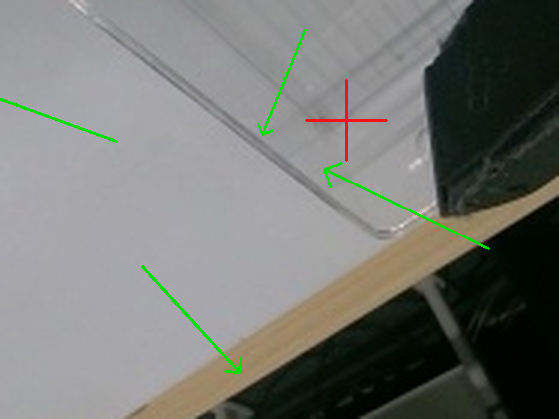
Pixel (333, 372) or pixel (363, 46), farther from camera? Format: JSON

{"value": "pixel (333, 372)"}

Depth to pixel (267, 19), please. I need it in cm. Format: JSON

{"value_cm": 29.9}

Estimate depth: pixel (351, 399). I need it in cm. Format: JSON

{"value_cm": 229.2}

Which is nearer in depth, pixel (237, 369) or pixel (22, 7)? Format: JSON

{"value": "pixel (22, 7)"}

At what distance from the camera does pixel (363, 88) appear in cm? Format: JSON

{"value_cm": 34.9}

